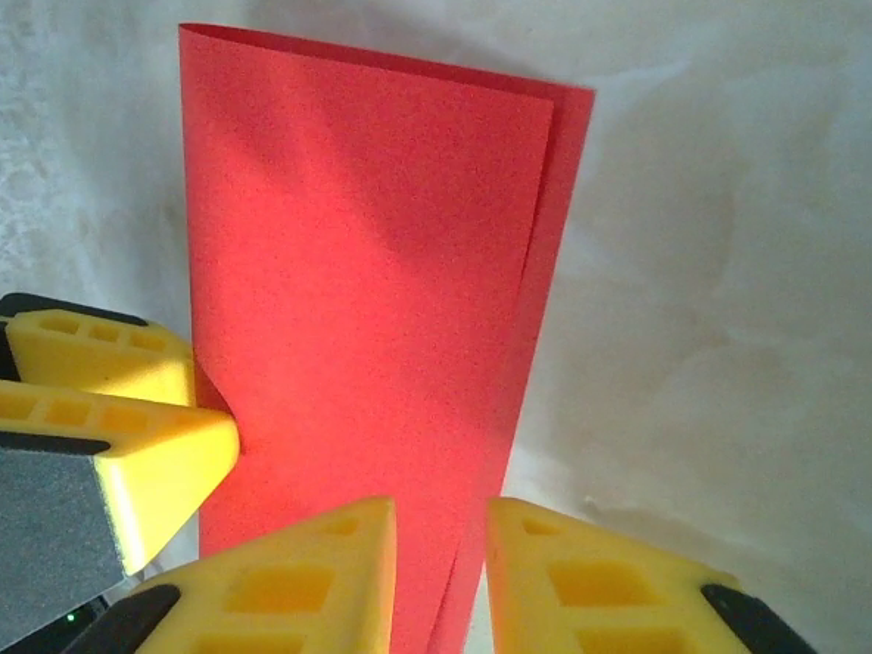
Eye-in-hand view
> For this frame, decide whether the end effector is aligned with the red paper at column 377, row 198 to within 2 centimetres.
no
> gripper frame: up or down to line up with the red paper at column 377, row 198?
Go up.
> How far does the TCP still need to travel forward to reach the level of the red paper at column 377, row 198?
Close to 1.3 inches.
